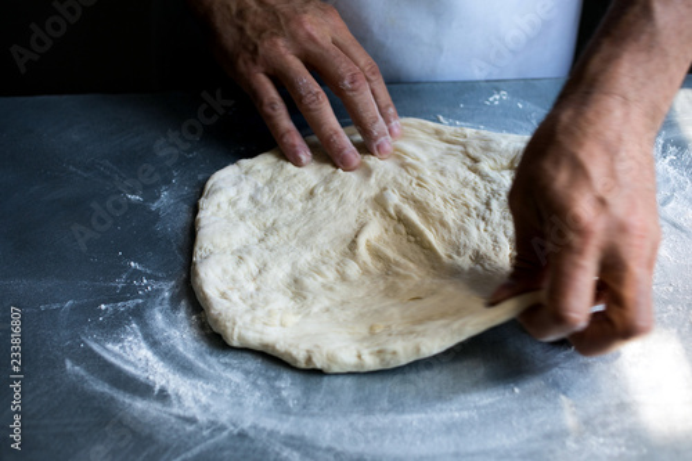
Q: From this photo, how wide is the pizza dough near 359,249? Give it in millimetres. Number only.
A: 310
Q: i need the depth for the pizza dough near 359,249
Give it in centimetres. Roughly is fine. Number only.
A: 88
